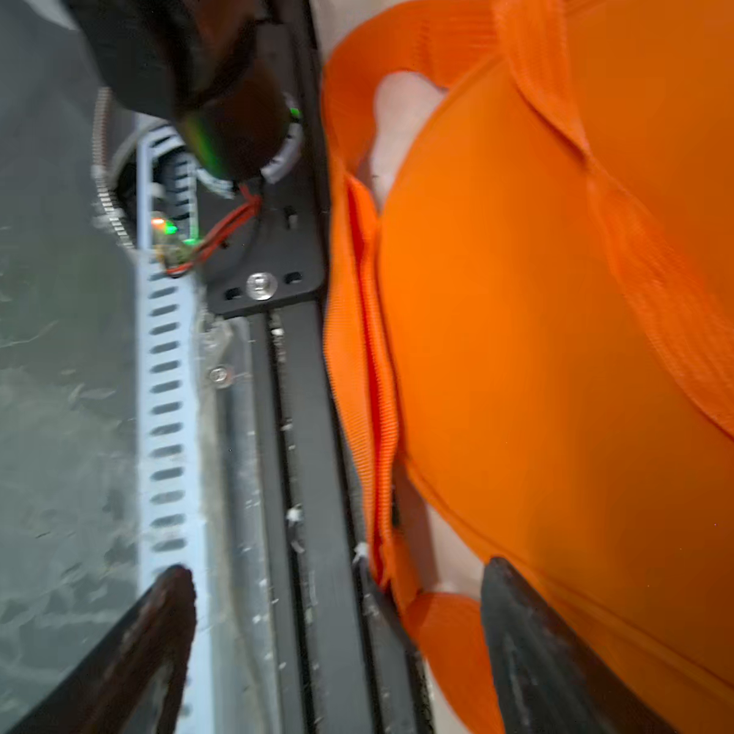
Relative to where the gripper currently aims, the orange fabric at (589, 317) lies 10.4 centimeters to the right and 2.4 centimeters up.
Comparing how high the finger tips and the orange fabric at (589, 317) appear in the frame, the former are lower.
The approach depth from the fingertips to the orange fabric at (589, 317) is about 9.7 centimeters.
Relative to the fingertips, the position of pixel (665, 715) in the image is lower.
